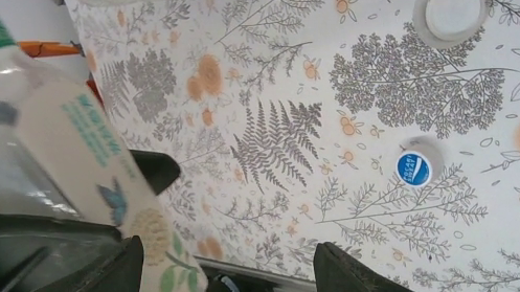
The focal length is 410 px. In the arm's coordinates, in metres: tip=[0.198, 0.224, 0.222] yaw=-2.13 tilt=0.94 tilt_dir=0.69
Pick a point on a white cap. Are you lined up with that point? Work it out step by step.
White cap: at (452, 5)
Going straight down, the gripper lands at: (495, 108)
Offset right in the image ≈ -0.044 m
Offset up in the image ≈ 0.053 m
Image right, in the arm's axes = (cos(yaw), sin(yaw)) = (cos(-2.13), sin(-2.13)) = (-0.531, -0.848)
Image up, in the arm's axes = (-sin(yaw), cos(yaw)) = (0.848, -0.531)
Move = offset right · image right + offset up · image up = -0.044 · (-0.531, -0.848) + 0.053 · (0.848, -0.531) = (0.068, 0.009) m
Target = tip + move = (0.198, 0.224) + (0.068, 0.009) = (0.266, 0.233) m
Distance to move = √(0.068² + 0.009²) = 0.069 m
Lined up (within 0.02 m)? 0.069 ≥ 0.02, so no
